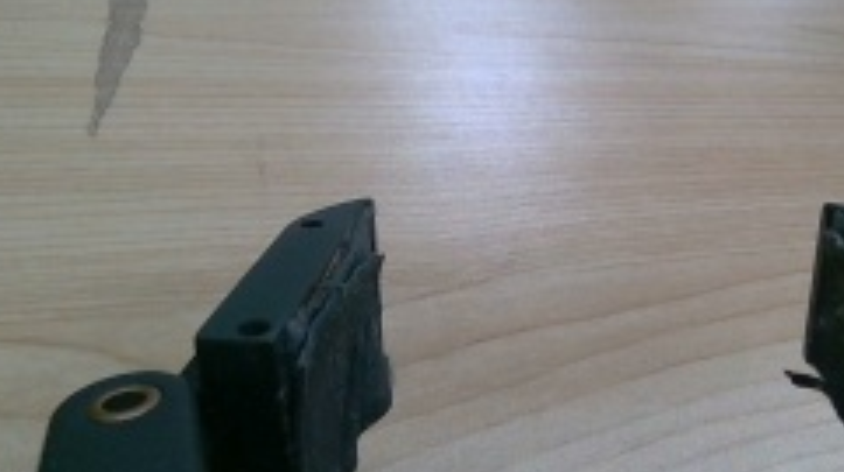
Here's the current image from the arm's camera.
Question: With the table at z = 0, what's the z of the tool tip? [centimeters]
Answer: The drop is 3.7 cm.

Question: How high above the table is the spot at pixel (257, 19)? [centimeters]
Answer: It's 0.0 cm up.

